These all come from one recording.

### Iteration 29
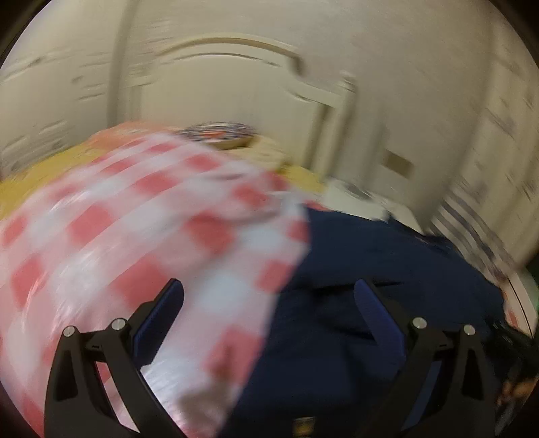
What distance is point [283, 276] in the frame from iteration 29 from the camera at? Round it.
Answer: 25 cm from the camera.

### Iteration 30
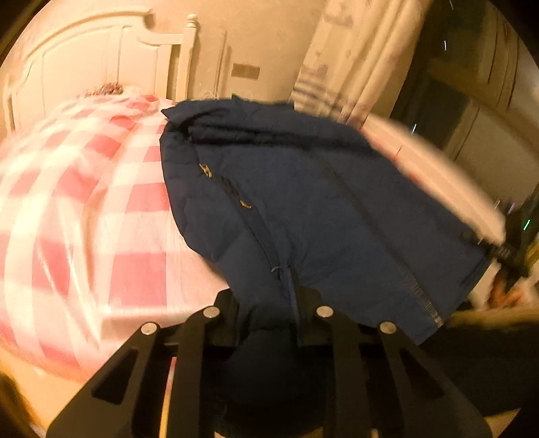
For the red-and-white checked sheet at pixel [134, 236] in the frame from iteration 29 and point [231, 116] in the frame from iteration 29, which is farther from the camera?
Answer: It's point [231, 116] in the frame from iteration 29.
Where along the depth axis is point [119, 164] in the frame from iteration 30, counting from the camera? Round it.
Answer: Around 25 cm.
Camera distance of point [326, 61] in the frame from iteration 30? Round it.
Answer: 83 cm or so.
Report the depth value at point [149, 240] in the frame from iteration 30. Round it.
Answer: Approximately 18 cm.
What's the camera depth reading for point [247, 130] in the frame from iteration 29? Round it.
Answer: It's 88 cm away.
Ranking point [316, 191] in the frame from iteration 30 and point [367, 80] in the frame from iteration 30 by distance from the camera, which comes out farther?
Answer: Looks like point [367, 80] in the frame from iteration 30.
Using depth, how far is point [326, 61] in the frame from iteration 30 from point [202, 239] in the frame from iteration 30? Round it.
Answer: 116 cm
